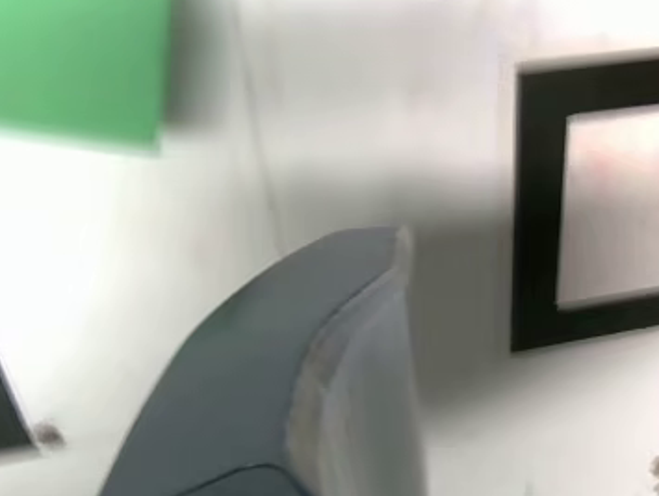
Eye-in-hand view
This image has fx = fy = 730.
Query: Please report the distance between the lens and point (277, 138). Give it in millimeters. Leave out the unit.
Result: 215
Query: For this image, determine the depth of point (585, 313). Give it in millimeters. Leave out the unit.
Result: 259
Query: Find the distance between point (75, 62) and the camera. Give it in millimeters. Leave out the unit.
Result: 161
Query: Need the camera-distance difference: point (199, 182) minus point (125, 136). Give it in millimeters. Leave out the unit.
Result: 48
Query: Find the distance between point (507, 162) and the camera. Give it in millimeters. Leave out the unit.
Result: 228
Query: distance camera point (45, 246)
Give it in millimeters. Leave out the unit.
Result: 219
Query: I need the actual distance from point (199, 182) to point (125, 136), not the on-screen one. Give it in millimeters. Leave out the unit.
Result: 49
